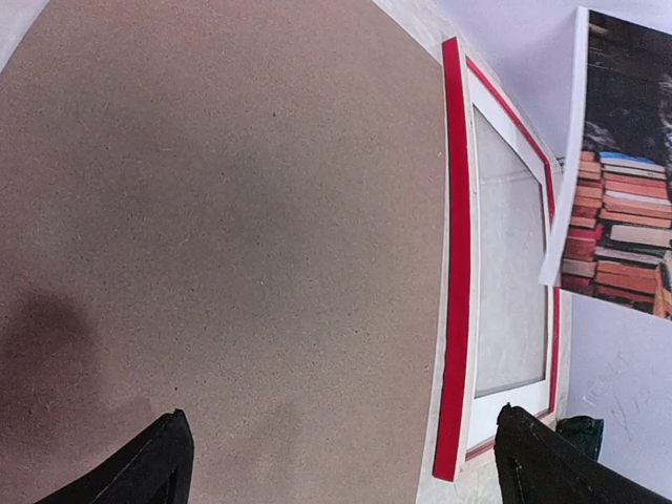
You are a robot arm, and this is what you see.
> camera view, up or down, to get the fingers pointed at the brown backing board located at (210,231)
up
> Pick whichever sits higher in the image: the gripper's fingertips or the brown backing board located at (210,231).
the brown backing board located at (210,231)
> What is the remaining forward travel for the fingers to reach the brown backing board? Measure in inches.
approx. 3.3 in
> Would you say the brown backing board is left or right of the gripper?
left
